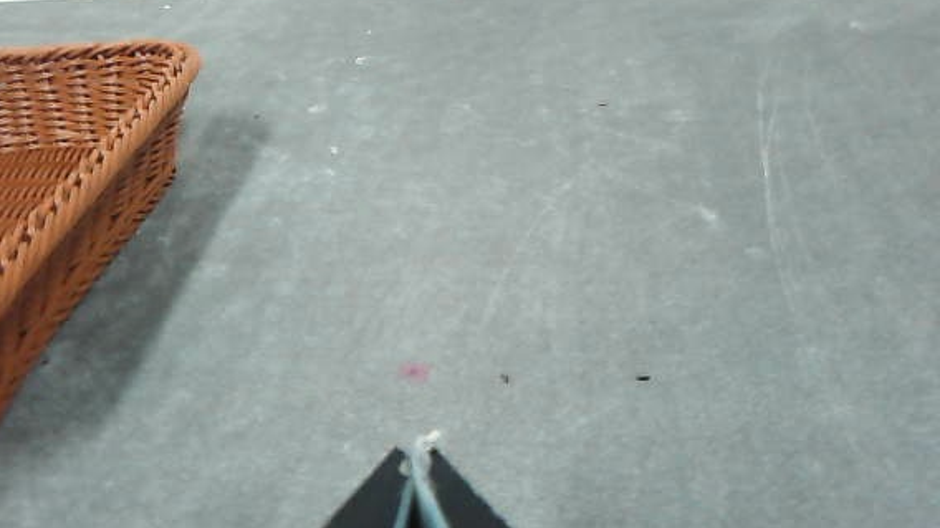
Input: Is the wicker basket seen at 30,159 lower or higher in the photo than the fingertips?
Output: higher
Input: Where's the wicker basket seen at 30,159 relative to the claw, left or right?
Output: left
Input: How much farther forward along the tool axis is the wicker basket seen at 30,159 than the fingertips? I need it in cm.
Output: 34.2 cm
